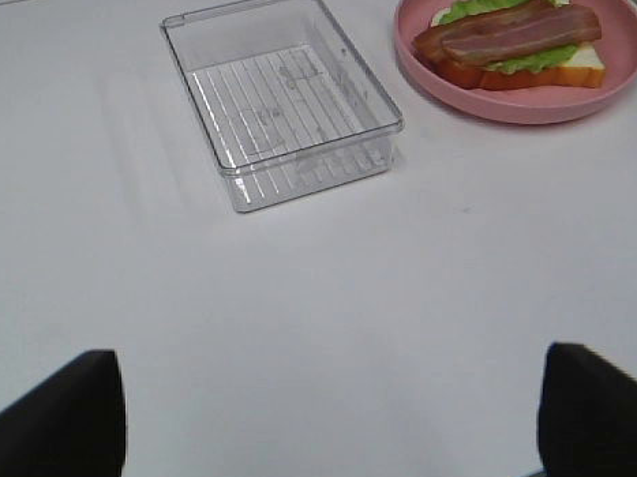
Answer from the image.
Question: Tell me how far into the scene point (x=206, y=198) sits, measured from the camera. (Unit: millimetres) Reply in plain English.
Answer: Point (x=206, y=198) sits about 484 millimeters away.

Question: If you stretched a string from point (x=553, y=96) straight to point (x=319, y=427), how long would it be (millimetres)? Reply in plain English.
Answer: Best guess: 333 millimeters.

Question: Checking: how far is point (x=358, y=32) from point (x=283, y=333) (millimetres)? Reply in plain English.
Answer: Looks like 323 millimeters.

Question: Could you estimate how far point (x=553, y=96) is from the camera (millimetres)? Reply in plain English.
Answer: It's roughly 540 millimeters from the lens.

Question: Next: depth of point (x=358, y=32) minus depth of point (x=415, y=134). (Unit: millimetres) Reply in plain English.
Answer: By about 88 millimeters.

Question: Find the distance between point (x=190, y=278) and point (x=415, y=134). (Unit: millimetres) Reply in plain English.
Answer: The distance is about 210 millimeters.

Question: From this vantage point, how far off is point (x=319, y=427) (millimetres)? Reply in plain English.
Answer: Somewhere near 374 millimeters.

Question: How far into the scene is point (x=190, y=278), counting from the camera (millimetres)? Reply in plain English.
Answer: I'd estimate 440 millimeters.

